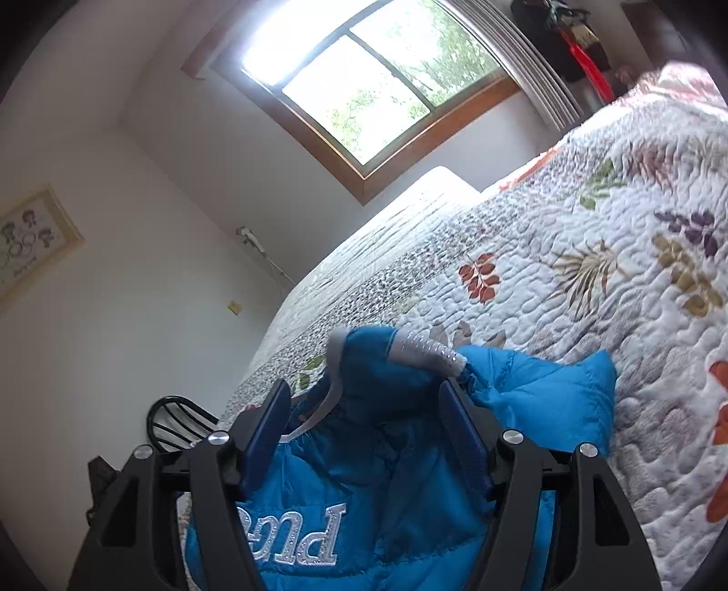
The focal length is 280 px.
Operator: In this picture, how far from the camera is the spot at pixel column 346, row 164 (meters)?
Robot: 1.723 m
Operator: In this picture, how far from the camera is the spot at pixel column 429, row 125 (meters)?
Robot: 1.523 m
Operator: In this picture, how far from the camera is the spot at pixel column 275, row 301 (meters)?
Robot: 2.113 m
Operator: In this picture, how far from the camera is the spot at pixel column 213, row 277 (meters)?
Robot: 1.766 m
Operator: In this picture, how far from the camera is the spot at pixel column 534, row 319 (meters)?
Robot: 0.212 m
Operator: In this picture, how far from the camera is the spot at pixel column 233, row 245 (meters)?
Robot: 2.048 m
